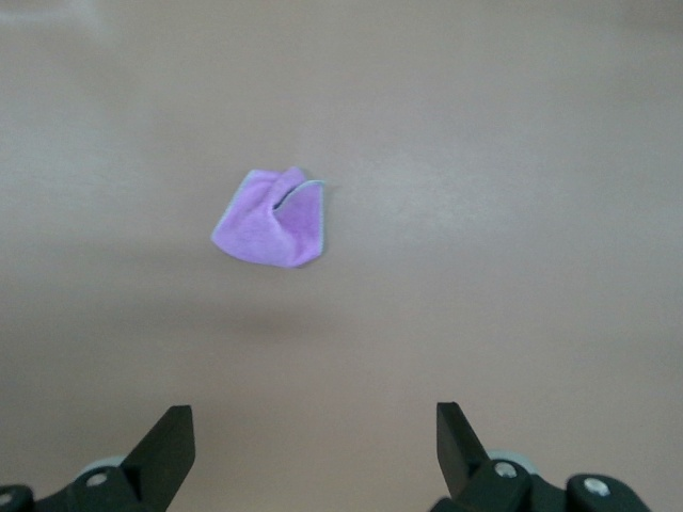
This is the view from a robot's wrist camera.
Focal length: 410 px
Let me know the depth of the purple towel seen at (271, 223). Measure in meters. 0.521 m.
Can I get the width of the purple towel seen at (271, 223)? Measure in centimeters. 13.7 cm.
